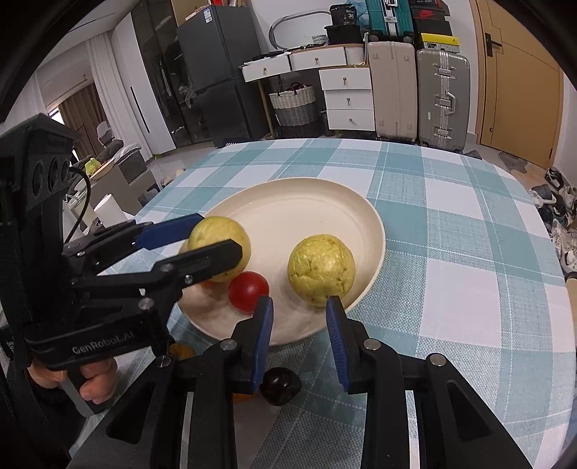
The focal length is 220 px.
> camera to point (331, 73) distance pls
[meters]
1.27 metres.
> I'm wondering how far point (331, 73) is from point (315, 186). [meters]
1.61 metres.
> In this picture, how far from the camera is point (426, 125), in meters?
1.22 metres.
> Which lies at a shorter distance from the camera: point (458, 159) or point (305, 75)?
Point (458, 159).
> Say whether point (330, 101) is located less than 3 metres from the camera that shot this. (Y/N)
Y.
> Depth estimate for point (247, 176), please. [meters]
0.39 metres.
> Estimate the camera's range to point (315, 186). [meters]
0.27 metres.
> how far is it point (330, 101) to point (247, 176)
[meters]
1.55 metres.
